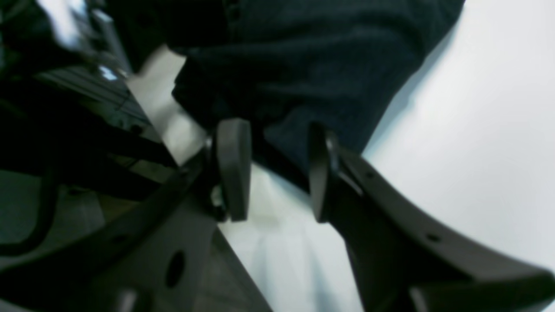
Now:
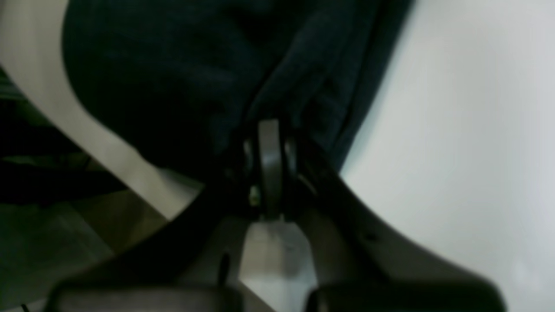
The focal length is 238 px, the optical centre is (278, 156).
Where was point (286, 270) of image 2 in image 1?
out of view
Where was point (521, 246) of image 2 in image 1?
out of view
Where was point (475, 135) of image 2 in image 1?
out of view
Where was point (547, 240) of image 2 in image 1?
out of view
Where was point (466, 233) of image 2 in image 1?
out of view
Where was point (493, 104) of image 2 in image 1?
out of view
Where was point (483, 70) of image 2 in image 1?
out of view
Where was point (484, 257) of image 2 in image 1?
out of view
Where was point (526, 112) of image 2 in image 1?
out of view
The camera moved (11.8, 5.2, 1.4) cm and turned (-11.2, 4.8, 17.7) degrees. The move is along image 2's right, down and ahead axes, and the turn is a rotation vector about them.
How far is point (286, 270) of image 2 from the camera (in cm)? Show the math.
Match in image 1: out of view, so can't triangulate
Depth: about 12.7 cm
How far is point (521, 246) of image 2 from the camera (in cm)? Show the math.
Match in image 1: out of view, so can't triangulate
Depth: about 8.8 cm
